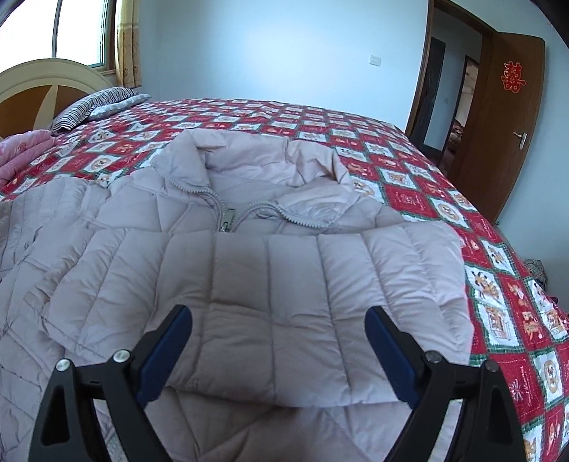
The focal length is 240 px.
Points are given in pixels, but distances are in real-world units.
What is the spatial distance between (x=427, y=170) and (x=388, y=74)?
5.606 feet

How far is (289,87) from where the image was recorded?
182.3cm

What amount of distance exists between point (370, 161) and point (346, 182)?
27.9 centimetres

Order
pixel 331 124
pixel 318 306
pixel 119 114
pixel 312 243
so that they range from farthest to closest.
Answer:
pixel 119 114 → pixel 331 124 → pixel 312 243 → pixel 318 306

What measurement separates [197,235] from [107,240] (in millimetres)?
99

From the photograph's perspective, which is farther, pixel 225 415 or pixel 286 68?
pixel 286 68

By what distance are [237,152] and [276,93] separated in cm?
190.5

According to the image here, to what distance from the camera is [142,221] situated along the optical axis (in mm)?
228

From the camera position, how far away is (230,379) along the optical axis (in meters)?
0.114

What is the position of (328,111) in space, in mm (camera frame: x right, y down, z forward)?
(229, -619, 1084)

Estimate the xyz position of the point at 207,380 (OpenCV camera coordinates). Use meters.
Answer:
(-0.045, 0.087, 0.111)

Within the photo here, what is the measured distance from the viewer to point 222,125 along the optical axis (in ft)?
2.100

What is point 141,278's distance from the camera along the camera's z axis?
0.164 metres

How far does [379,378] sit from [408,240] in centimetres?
13.3

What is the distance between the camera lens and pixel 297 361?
0.423ft

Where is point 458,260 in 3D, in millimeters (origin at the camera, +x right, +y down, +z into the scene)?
(169, 26, 181)

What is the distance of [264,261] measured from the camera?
195mm

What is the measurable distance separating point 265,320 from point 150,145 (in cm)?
55.1

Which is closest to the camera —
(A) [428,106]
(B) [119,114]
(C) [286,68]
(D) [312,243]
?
(D) [312,243]

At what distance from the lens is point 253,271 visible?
7.31 inches

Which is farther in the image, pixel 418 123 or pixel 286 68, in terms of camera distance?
pixel 418 123

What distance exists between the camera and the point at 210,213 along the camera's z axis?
259mm

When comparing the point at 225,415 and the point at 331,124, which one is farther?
the point at 331,124
